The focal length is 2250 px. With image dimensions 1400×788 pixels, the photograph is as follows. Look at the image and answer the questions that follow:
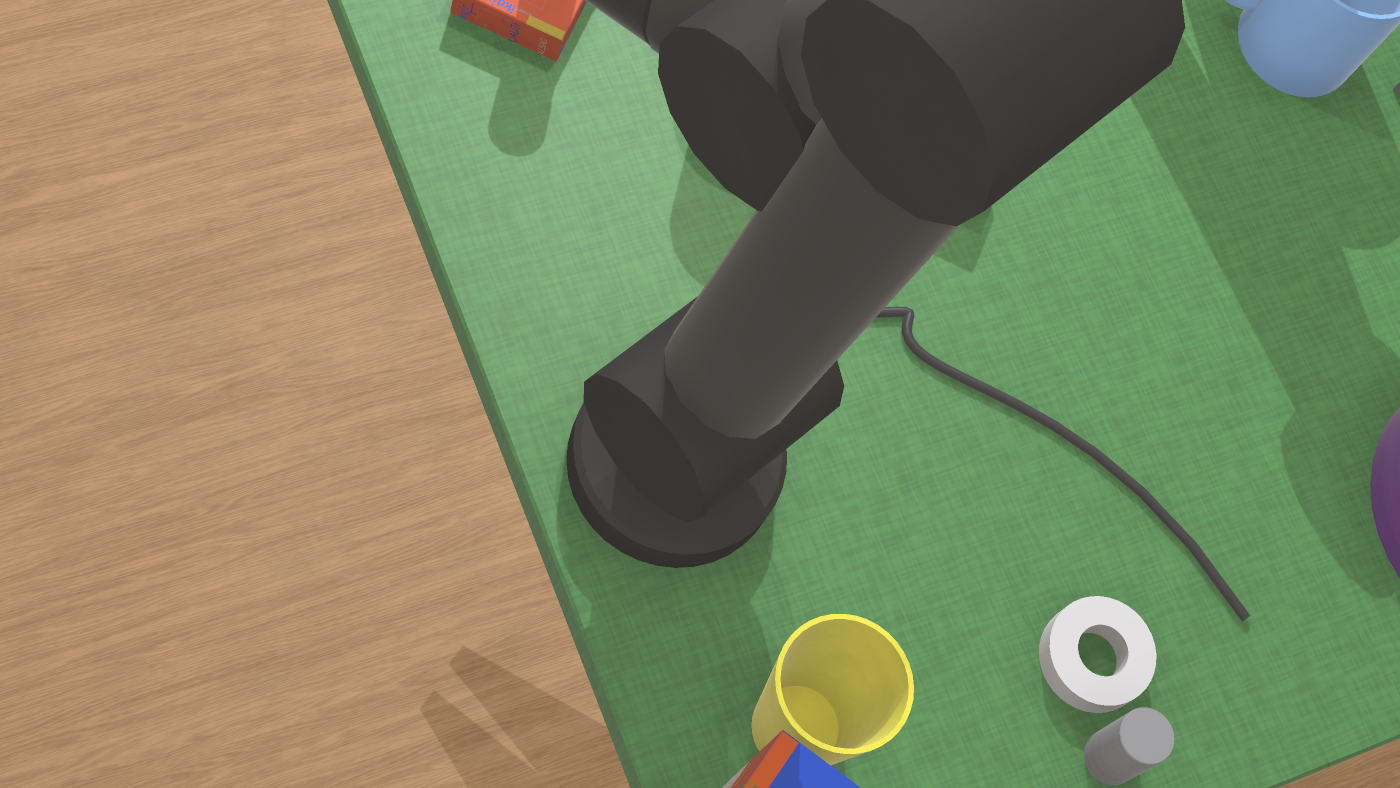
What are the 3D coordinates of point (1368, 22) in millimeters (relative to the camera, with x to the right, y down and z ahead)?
(434, -241, 1460)

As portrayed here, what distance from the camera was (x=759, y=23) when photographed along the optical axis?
96.4 cm

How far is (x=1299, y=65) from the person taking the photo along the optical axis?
4.982ft

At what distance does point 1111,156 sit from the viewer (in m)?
1.502

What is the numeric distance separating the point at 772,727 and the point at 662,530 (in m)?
0.136

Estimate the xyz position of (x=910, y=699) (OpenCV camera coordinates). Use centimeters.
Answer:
(11.4, 16.6, 121.9)

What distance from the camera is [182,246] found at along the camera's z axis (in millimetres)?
2306

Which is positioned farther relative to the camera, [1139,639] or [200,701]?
[200,701]

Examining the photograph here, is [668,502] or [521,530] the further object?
[521,530]

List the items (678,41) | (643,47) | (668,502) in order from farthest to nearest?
(643,47) → (668,502) → (678,41)

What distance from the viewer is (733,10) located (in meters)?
0.971

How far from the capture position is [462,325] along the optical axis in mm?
1366

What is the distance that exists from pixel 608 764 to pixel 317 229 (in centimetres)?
63.4

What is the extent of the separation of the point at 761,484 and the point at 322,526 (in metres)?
0.995

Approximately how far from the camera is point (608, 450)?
49.82 inches

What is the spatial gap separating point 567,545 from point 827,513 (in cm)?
16.2

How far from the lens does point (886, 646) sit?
4.051 ft
